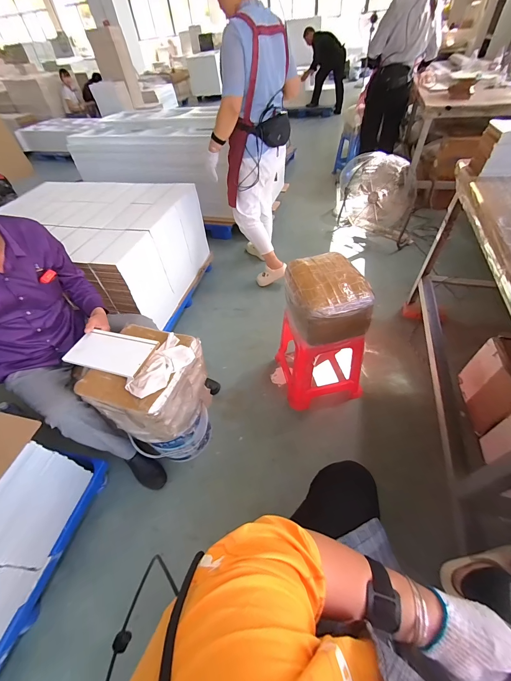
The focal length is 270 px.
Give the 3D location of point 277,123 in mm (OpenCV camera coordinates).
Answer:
(126, -1270, 1592)

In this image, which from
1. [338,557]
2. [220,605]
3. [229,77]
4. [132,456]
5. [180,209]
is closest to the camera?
[220,605]

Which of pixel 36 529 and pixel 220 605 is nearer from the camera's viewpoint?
pixel 220 605

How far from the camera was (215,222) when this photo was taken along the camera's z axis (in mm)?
2691

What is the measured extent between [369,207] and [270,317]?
1510mm

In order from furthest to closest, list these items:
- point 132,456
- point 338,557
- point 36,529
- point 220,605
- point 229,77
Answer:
1. point 229,77
2. point 132,456
3. point 36,529
4. point 338,557
5. point 220,605

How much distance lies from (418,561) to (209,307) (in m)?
1.659

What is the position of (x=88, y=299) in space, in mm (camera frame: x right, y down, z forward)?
(-693, -170, 1127)

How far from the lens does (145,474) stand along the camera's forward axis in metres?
1.192

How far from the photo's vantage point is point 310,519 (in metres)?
0.585

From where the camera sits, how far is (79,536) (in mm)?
1133

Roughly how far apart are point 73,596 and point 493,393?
72.90 inches

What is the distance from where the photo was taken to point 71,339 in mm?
1125

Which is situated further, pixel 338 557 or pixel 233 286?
pixel 233 286

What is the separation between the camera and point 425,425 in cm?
124.1

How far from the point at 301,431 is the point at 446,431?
1.962 feet

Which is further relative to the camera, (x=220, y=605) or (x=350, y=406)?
(x=350, y=406)

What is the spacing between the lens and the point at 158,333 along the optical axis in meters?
0.950

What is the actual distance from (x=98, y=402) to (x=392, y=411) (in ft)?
4.084

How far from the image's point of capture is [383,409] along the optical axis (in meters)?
1.328

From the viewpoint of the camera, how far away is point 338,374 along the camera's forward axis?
1.570m

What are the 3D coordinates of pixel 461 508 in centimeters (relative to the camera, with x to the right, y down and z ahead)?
(65.6, 53.6, 87.0)

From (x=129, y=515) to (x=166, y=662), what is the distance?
1412mm
